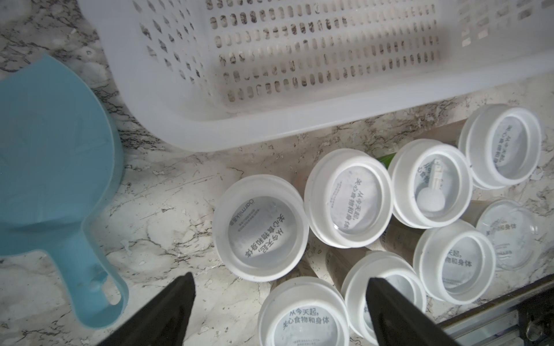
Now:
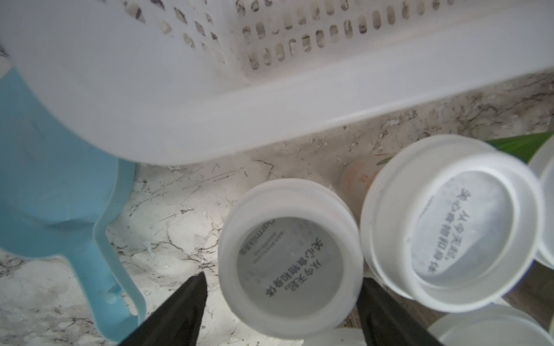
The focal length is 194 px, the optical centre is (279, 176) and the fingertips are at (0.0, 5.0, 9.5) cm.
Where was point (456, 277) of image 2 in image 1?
[360, 229]
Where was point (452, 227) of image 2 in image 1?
[354, 200]
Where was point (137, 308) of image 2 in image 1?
[122, 295]
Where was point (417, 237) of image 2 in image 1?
[335, 206]
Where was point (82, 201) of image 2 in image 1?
[61, 203]
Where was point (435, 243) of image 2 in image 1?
[346, 210]
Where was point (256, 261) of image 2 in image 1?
[240, 229]
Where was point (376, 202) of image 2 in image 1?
[311, 187]
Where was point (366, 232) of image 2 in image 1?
[307, 206]
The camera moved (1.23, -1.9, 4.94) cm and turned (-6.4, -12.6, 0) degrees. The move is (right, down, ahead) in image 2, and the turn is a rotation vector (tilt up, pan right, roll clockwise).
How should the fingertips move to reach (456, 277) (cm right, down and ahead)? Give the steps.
In image 1: (360, 229)
Lens distortion: small
With the camera's turn undone = (360, 229) rotated by (6.4, 12.6, 0) degrees = (413, 211)
Shift in y = 211 - 277 = -66 px
Pixels from centre = 211 - 176 = 35 px
Depth = (focal length * move down - pixels from centre * move ahead) / shift = (194 * (-1.9) - 35 * 4.94) / (-66) = (-368.6 - 172.9) / (-66) = -541.5 / (-66) = 8.2 cm
Right of the camera: about 7.5 cm
Down from the camera: about 4.0 cm
Offset = (right, down, depth) - fingertips = (7.5, 4.0, 8.2) - (0.0, 5.0, 9.5) = (7.5, -1.0, -1.3) cm
Is that point where the fingertips would close? no
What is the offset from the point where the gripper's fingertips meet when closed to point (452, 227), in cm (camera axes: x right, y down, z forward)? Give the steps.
In image 1: (354, 200)
Lens distortion: small
With the camera's turn undone = (354, 200) rotated by (6.4, 12.6, 0) degrees = (408, 180)
Shift in y = 180 - 227 = -47 px
Pixels from centre = 180 - 176 = 4 px
Depth = (focal length * move down - pixels from centre * move ahead) / shift = (194 * (-1.9) - 4 * 4.94) / (-47) = (-368.6 - 19.76) / (-47) = -388.36 / (-47) = 8.3 cm
Right of the camera: about 7.4 cm
Down from the camera: about 2.0 cm
Offset = (right, down, depth) - fingertips = (7.4, 2.0, 8.3) - (0.0, 5.0, 9.5) = (7.4, -3.0, -1.2) cm
Is that point where the fingertips would close? no
